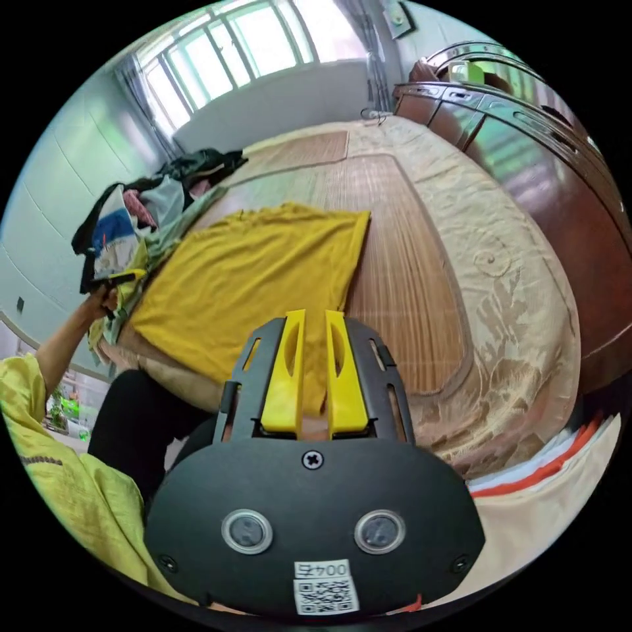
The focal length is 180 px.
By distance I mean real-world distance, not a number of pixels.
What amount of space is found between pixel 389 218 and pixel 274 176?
572mm

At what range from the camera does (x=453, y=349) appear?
216mm

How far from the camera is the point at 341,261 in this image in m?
0.322

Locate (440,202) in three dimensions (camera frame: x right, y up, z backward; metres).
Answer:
(0.301, 0.289, -0.334)

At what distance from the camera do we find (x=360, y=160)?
1.774 feet

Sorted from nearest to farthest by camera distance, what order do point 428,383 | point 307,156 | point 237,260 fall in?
point 428,383 < point 237,260 < point 307,156

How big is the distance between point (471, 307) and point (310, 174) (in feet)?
2.215

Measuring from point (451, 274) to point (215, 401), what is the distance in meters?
0.478

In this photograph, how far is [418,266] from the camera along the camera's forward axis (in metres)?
0.290

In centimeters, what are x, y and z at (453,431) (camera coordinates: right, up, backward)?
(19.3, -15.6, -18.9)

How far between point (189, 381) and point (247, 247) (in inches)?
13.37

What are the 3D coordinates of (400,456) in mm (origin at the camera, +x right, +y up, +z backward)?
(25, -41, -43)

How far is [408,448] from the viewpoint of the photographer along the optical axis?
0.045m

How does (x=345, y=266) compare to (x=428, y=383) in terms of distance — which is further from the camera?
(x=345, y=266)

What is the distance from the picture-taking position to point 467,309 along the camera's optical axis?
229mm

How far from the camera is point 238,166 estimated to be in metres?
0.862

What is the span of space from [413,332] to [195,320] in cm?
42.7

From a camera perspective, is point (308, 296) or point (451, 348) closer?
point (451, 348)

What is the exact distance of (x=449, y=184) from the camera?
0.321 metres

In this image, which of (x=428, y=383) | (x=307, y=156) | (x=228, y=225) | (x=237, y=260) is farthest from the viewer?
(x=307, y=156)

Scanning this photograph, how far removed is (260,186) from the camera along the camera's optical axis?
607 mm

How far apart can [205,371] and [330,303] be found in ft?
0.834

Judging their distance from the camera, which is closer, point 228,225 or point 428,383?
point 428,383
